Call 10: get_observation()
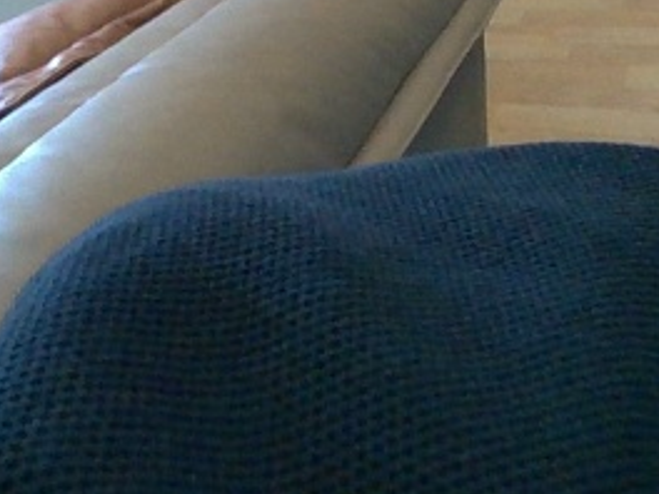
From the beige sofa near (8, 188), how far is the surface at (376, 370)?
20.3 inches
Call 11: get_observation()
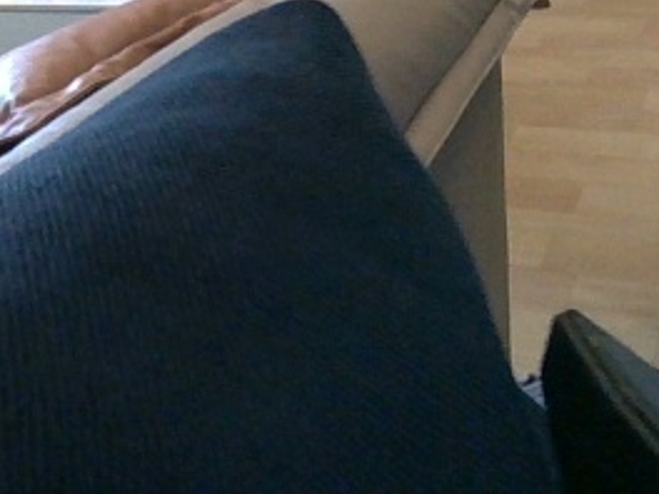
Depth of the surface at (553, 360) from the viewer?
3.9 inches
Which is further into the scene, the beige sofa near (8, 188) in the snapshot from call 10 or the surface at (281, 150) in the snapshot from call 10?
the surface at (281, 150) in the snapshot from call 10
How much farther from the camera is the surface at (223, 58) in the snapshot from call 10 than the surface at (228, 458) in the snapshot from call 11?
24.7 inches
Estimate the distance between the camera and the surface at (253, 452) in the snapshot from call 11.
2.8 inches
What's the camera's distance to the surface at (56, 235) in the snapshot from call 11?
2.9 inches
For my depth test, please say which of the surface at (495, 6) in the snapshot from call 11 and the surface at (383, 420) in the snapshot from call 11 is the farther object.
the surface at (495, 6) in the snapshot from call 11
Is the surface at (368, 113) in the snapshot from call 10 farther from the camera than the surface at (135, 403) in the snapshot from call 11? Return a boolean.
true
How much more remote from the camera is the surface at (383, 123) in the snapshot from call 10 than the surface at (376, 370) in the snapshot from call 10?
27.0 inches
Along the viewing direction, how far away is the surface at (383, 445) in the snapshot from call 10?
2.9 inches
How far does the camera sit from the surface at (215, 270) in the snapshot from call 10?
3.0 inches
